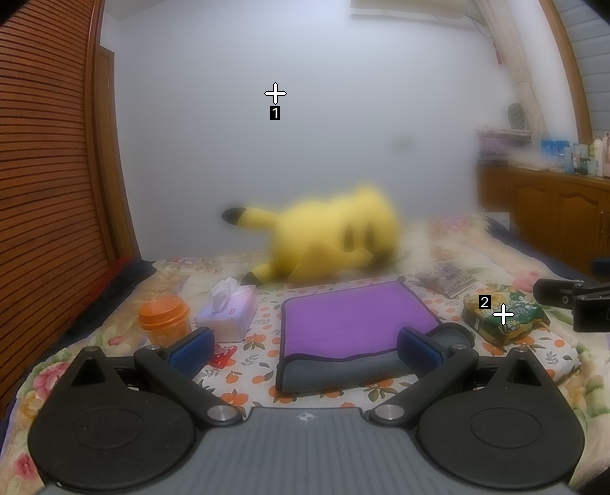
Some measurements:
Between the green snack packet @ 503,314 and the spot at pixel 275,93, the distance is 1.762 m.
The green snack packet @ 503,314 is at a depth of 0.389 m.
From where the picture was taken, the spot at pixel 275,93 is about 1.585 m away.
